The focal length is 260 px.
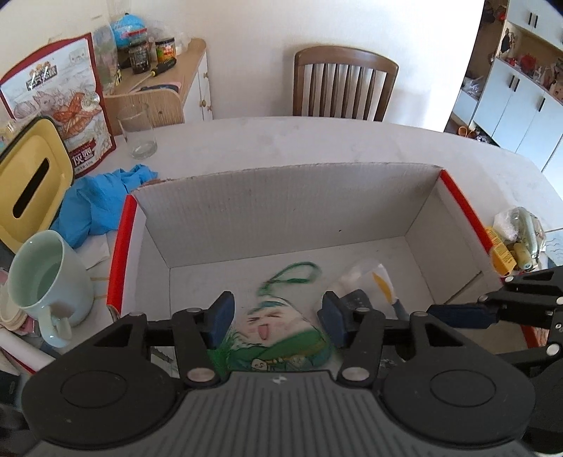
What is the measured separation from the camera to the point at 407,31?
0.794 m

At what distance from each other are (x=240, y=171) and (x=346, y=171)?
84 millimetres

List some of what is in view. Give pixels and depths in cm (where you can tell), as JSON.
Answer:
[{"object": "pale mint mug", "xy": [46, 278]}, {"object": "green cartoon charm", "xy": [278, 338], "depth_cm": 17.9}]

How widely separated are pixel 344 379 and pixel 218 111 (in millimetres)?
1169

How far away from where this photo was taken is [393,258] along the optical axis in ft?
0.905

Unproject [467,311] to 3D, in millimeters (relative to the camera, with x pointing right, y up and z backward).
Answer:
(146, -59, -158)

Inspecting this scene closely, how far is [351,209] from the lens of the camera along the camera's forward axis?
24.1cm

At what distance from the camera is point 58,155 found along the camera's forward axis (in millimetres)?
269

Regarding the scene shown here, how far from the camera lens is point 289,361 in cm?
17.2

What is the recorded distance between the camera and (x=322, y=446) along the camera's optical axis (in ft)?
0.122

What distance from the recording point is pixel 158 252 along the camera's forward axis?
22.7cm

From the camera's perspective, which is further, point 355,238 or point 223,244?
point 355,238

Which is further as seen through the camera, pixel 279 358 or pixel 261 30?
pixel 261 30

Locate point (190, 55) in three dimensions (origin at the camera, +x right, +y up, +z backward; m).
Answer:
(-0.293, 0.601, -0.699)

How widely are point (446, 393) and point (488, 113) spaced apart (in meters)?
2.919

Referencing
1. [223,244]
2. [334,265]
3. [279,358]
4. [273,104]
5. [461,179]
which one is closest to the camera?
[279,358]

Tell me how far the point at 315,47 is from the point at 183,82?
1.830ft

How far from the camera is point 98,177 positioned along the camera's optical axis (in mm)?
257
